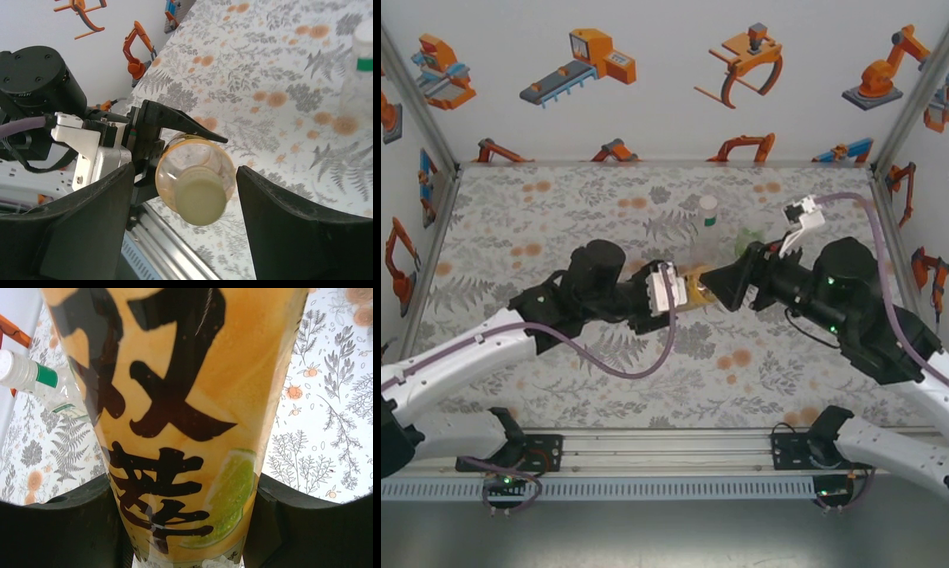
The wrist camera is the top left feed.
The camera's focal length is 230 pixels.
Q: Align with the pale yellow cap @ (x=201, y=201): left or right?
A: Going by the photo, right.
